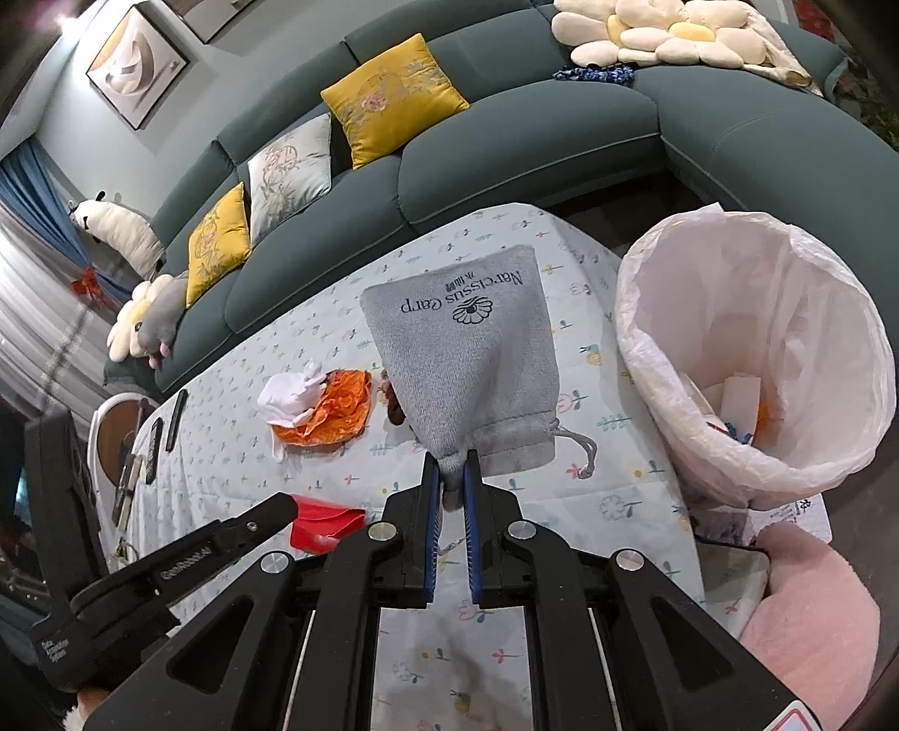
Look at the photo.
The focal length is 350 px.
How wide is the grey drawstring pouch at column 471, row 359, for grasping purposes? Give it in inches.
2.4 inches
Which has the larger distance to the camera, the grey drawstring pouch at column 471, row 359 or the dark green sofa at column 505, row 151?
the dark green sofa
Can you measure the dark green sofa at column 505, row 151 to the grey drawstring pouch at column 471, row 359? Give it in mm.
754 millimeters
